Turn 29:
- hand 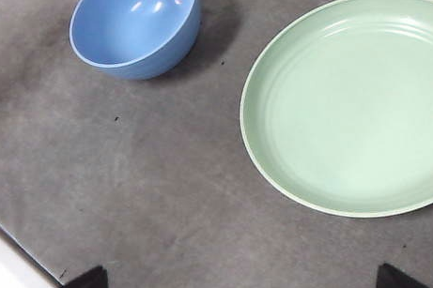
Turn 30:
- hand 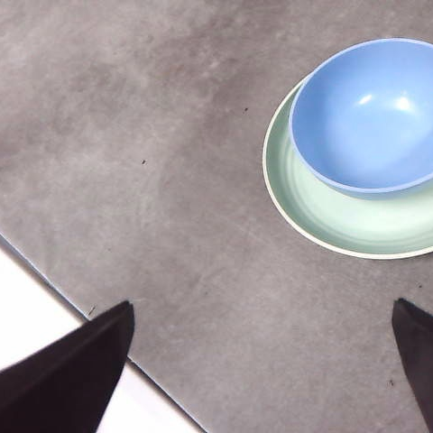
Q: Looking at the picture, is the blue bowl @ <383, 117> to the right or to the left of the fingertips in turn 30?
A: right
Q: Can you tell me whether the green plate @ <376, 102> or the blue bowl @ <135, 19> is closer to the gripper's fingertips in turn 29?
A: the green plate
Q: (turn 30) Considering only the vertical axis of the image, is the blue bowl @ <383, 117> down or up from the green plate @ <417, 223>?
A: up
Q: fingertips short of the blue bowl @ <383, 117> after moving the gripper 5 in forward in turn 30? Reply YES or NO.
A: YES
